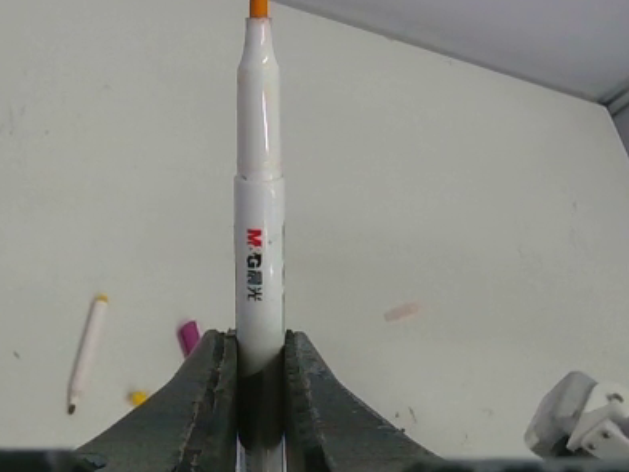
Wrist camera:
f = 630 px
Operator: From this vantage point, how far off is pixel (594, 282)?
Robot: about 758 mm
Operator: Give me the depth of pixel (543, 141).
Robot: about 856 mm
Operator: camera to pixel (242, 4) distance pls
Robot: about 691 mm
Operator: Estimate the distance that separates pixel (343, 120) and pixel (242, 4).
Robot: about 170 mm
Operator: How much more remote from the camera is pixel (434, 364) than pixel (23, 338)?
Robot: about 169 mm
